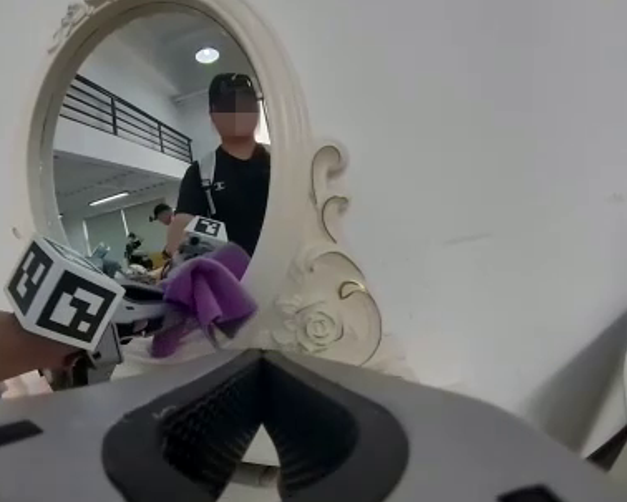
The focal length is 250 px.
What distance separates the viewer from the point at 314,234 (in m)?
0.31

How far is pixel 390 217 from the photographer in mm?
316

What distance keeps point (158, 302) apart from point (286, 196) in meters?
0.20

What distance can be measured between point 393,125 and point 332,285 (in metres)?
0.22

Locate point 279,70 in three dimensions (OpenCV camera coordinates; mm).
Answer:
(-34, -224, 265)

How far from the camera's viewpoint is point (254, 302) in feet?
1.02

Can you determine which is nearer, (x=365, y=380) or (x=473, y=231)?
(x=365, y=380)

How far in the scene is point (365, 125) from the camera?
0.29 metres

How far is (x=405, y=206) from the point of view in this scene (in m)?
0.32

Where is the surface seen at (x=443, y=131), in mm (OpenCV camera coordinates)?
(177, -152, 304)

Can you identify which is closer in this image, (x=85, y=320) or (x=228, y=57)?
(x=85, y=320)

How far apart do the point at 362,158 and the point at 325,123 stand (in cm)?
6.2

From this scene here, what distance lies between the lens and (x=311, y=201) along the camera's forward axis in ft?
0.99

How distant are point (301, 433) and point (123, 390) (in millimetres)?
63

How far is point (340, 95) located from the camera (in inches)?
11.13

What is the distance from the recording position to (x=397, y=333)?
1.154 feet

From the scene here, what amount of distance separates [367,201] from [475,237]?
6.66 inches

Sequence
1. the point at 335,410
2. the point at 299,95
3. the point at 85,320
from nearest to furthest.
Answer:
the point at 335,410 < the point at 85,320 < the point at 299,95

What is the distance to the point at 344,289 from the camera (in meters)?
0.33

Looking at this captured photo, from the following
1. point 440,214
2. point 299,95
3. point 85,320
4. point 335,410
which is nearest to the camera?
point 335,410

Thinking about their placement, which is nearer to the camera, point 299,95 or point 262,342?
point 299,95

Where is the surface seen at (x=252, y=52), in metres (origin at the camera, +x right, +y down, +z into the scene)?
(-0.067, -0.254, 0.258)

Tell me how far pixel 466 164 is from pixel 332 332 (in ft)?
0.93
